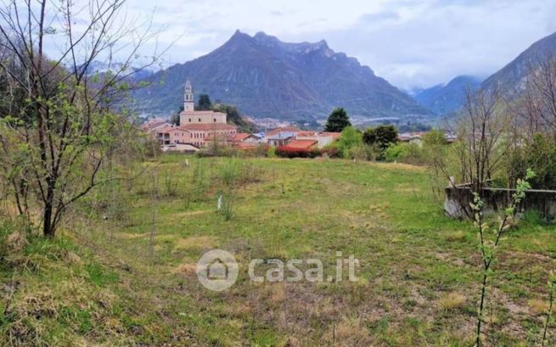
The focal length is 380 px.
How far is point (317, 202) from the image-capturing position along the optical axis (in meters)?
11.4

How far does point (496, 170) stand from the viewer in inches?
306

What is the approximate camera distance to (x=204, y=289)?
181 inches

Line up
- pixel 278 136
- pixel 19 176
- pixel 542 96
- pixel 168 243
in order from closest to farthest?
pixel 19 176 → pixel 168 243 → pixel 542 96 → pixel 278 136

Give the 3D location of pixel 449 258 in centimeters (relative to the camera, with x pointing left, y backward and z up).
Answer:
(-257, -563, -127)

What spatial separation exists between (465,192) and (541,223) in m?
1.38

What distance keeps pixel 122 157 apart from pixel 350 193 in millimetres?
8738

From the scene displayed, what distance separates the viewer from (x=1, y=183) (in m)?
3.44

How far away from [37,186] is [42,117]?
0.65 metres

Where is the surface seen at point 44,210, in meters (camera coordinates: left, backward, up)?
(2.27, -3.65, -0.36)

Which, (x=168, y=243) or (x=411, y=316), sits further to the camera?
(x=168, y=243)

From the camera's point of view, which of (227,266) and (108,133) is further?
(227,266)

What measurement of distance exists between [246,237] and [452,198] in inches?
175

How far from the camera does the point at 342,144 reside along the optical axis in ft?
96.1

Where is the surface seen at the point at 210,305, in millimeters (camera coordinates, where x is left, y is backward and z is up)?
(738, -4082, -1439)

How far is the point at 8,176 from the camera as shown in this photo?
10.8 feet

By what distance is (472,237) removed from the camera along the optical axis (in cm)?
646

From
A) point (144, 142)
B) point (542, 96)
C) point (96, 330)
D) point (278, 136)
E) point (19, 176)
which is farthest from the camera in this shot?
point (278, 136)

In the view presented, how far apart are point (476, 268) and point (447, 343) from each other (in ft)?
7.18

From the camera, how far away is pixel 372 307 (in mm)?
4098

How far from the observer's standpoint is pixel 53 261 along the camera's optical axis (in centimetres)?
331

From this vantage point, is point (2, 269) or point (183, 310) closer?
point (2, 269)

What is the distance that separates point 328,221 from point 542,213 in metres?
4.10
